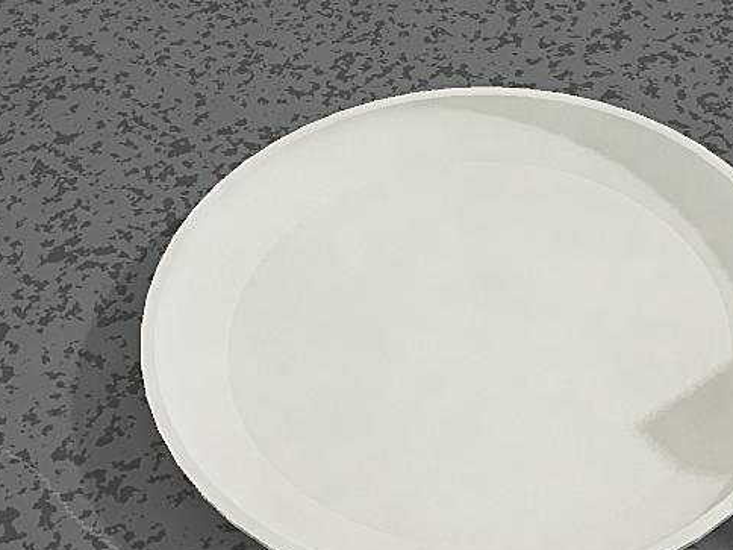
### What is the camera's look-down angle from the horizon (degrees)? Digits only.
46

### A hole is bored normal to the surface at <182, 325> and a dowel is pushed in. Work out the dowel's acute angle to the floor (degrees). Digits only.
61

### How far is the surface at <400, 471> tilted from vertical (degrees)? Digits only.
90

